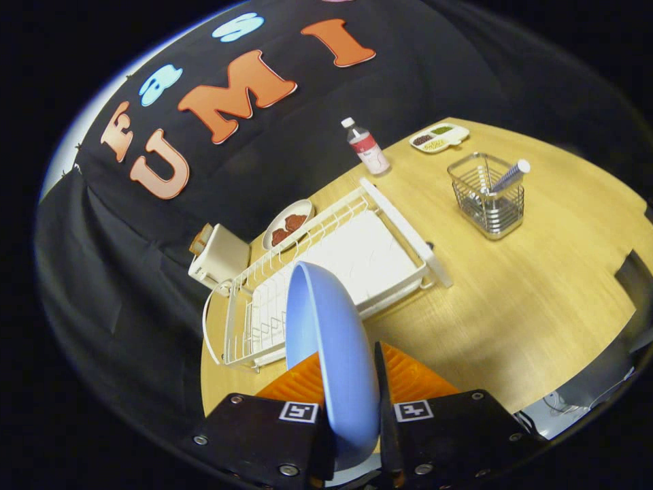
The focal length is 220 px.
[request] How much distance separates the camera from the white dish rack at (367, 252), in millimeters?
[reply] 393 millimeters.
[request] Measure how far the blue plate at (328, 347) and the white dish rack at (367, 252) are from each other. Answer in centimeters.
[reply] 31.3 centimeters.
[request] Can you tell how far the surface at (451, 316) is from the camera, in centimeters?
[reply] 21.5 centimeters.
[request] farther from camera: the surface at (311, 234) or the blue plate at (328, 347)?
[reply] The surface at (311, 234).
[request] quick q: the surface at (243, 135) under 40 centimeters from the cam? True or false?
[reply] False.
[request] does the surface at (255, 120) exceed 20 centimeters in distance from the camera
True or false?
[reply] True.
